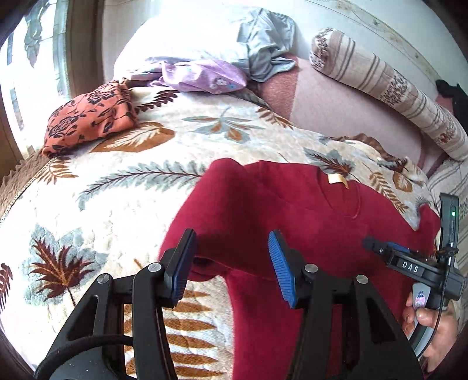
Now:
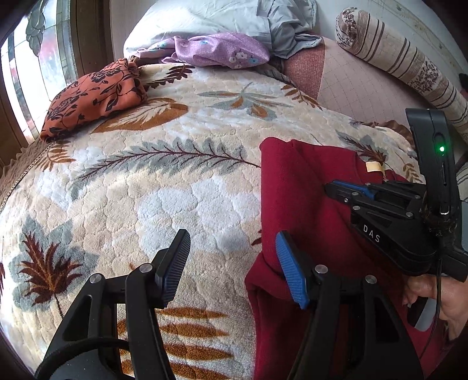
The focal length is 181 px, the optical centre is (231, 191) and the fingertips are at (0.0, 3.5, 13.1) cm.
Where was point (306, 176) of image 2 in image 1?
[271, 193]
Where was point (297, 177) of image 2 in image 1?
[262, 193]
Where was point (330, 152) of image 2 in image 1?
[293, 169]
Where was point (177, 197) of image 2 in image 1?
[169, 209]
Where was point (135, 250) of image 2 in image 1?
[140, 250]
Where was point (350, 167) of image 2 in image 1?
[312, 181]
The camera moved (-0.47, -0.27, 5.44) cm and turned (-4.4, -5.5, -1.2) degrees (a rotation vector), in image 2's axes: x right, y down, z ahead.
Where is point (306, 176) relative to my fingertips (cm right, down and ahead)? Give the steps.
In image 1: (271, 193)
Lens distortion: too large to triangulate
Estimated depth ≈ 16.5 cm
Right of the camera ≈ 7.3 cm
Down from the camera ≈ -1.4 cm
Offset = (right, down, depth) − fingertips = (7.3, -1.4, 16.5) − (0.0, 3.5, 13.1) = (7.3, -4.9, 3.4) cm
Between the fingers? no
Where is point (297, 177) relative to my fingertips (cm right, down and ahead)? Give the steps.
In image 1: (262, 193)
Lens distortion: too large to triangulate
Estimated depth ≈ 15.8 cm
Right of the camera ≈ 6.0 cm
Down from the camera ≈ -1.3 cm
Offset = (right, down, depth) − fingertips = (6.0, -1.3, 15.8) − (0.0, 3.5, 13.1) = (6.0, -4.8, 2.7) cm
Between the fingers? no
